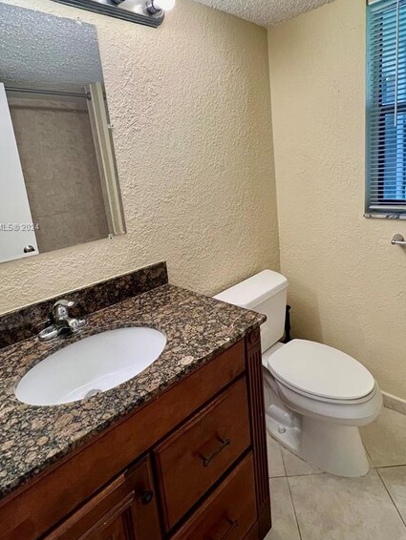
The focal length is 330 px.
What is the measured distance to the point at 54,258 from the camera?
1.16 metres

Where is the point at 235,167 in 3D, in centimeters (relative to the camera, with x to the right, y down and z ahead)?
(17, -54, 165)

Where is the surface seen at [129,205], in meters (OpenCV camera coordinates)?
(-0.29, -0.26, 1.30)

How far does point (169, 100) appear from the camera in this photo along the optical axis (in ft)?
4.34

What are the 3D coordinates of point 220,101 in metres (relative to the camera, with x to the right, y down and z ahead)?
(0.09, -0.82, 1.51)

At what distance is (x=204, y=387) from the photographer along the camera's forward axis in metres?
0.97

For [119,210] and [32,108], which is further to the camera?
[119,210]

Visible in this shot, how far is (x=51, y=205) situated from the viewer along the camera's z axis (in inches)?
43.8

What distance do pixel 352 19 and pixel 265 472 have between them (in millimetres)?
1914

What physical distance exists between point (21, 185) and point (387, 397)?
1.99 m

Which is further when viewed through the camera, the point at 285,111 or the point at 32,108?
the point at 285,111

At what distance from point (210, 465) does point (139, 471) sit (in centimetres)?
27

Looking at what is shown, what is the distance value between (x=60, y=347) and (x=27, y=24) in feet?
3.31

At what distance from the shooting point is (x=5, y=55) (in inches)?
37.6

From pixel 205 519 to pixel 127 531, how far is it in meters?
0.29

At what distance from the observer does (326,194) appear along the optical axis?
170 centimetres

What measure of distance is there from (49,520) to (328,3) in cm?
205

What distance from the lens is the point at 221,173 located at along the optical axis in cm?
159

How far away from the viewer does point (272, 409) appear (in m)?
1.83

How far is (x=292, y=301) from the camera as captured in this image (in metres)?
2.09

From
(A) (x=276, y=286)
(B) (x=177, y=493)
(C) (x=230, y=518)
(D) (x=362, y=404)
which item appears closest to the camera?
(B) (x=177, y=493)

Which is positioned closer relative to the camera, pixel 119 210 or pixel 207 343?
pixel 207 343

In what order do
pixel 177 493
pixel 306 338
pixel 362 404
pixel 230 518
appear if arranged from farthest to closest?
pixel 306 338 → pixel 362 404 → pixel 230 518 → pixel 177 493
